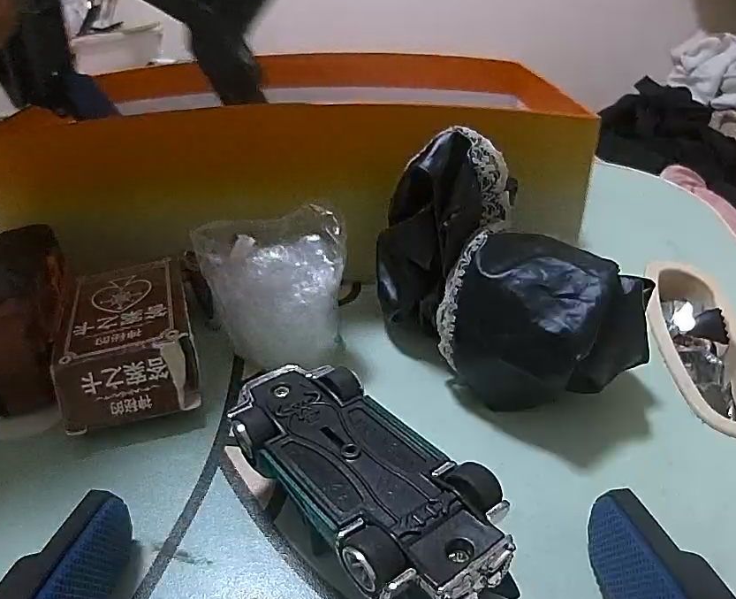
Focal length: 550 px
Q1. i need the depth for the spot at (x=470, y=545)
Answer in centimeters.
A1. I'd estimate 8.4 centimeters.

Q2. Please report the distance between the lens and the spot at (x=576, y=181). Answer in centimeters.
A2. The depth is 19.2 centimeters.

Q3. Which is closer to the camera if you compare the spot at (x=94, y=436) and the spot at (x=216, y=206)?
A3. Should be the spot at (x=94, y=436).

